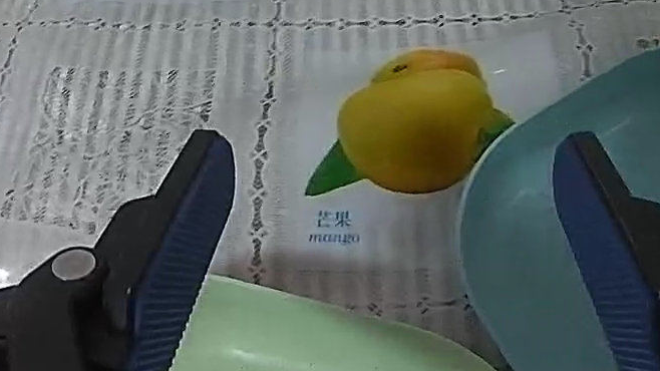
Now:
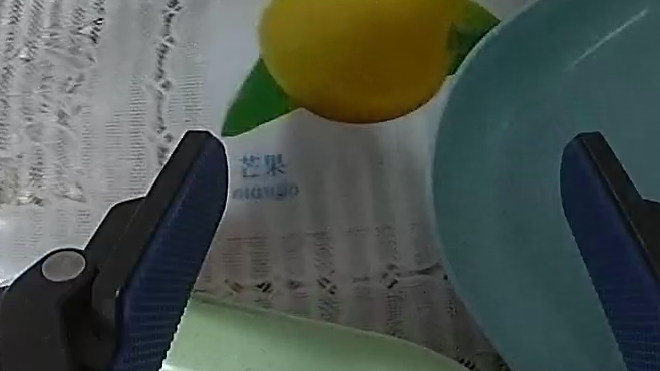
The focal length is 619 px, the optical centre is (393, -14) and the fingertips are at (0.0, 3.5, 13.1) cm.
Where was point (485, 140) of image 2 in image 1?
[503, 207]
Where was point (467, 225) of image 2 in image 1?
[487, 268]
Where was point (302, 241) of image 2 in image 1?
[359, 276]
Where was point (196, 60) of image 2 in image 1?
[286, 141]
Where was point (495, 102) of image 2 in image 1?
[511, 180]
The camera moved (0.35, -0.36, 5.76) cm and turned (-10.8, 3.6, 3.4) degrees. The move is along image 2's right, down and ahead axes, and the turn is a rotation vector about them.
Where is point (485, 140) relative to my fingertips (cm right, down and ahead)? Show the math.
In image 1: (503, 207)
Lens distortion: too large to triangulate
Depth ≈ 13.9 cm
Right of the camera = (x - centre x) × depth / focal length = (485 - 393) × 13.9 / 619 = 2.1 cm
Down from the camera = (y - centre y) × depth / focal length = (140 - (-14)) × 13.9 / 619 = 3.5 cm
From the fingertips = (right, down, depth) - fingertips = (2.1, 3.5, 13.9) - (0.0, 3.5, 13.1) = (2.1, 0.0, 0.8) cm
Between the fingers? maybe
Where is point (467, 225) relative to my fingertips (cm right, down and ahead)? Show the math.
In image 1: (487, 268)
Lens distortion: too large to triangulate
Depth ≈ 12.6 cm
Right of the camera ≈ 1.6 cm
Down from the camera ≈ 5.2 cm
From the fingertips = (right, down, depth) - fingertips = (1.6, 5.2, 12.6) - (0.0, 3.5, 13.1) = (1.6, 1.7, -0.5) cm
Between the fingers? maybe
